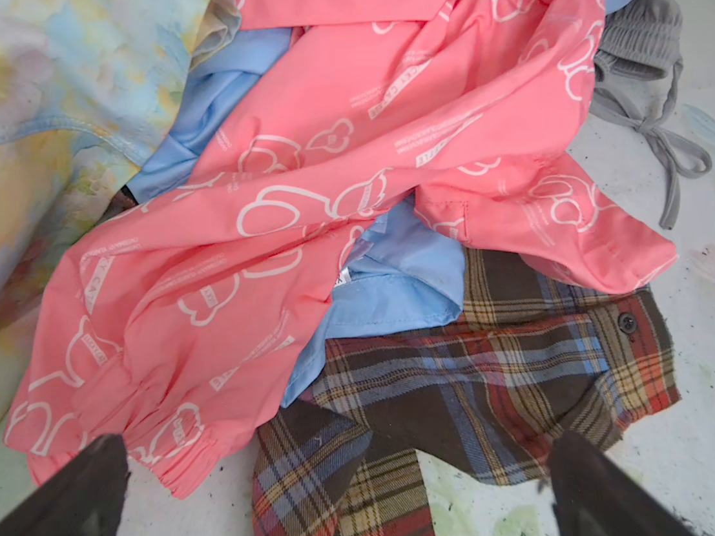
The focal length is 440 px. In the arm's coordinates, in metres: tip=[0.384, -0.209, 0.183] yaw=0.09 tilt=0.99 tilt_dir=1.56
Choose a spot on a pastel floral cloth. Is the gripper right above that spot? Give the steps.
Pastel floral cloth: pixel (43, 112)
Spot straight below the gripper: (298, 472)
Error right in the picture ~ -0.117 m
Error up in the picture ~ 0.125 m
Picture right, in the arm's axes = (cos(yaw), sin(yaw)) = (cos(0.09), sin(0.09)) = (0.996, 0.090)
Picture up, in the arm's axes = (-sin(yaw), cos(yaw)) = (-0.090, 0.996)
Move = error right * picture right + error up * picture up = -0.117 * (0.996, 0.090) + 0.125 * (-0.090, 0.996) = (-0.128, 0.114) m
Goal = tip + move = (0.384, -0.209) + (-0.128, 0.114) = (0.256, -0.095) m
Distance to move = sqrt((-0.128)**2 + 0.114**2) = 0.171 m
Lined up (within 0.02 m)? 0.171 >= 0.02, so no
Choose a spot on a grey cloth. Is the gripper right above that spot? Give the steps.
Grey cloth: pixel (637, 53)
Spot straight below the gripper: (298, 472)
Error right in the picture ~ 0.295 m
Error up in the picture ~ 0.305 m
Picture right, in the arm's axes = (cos(yaw), sin(yaw)) = (cos(0.09), sin(0.09)) = (0.996, 0.090)
Picture up, in the arm's axes = (-sin(yaw), cos(yaw)) = (-0.090, 0.996)
Move = error right * picture right + error up * picture up = 0.295 * (0.996, 0.090) + 0.305 * (-0.090, 0.996) = (0.266, 0.330) m
Goal = tip + move = (0.384, -0.209) + (0.266, 0.330) = (0.650, 0.121) m
Distance to move = sqrt(0.266**2 + 0.330**2) = 0.424 m
Lined up (within 0.02 m)? 0.424 >= 0.02, so no
